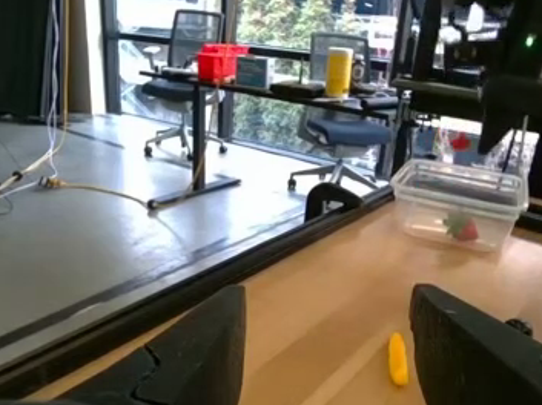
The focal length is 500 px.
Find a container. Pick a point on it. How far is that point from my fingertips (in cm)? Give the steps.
Where the fingertips would meet: pixel (331, 311), depth ≈ 11.0 cm
Container: pixel (459, 201), depth ≈ 60.1 cm
Forward = object depth - fingertip depth = 60.1 - 11.0 = 49.1 cm
Right of the fingertips ≈ 20.1 cm
Down from the fingertips ≈ -4.7 cm
Straight-line distance = √(forward² + right² + down²) = √(49.1² + 20.1² + (-4.7)²) = 53.3 cm
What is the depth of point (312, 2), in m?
3.550
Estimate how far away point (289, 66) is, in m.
3.530
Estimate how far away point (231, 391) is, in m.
0.091
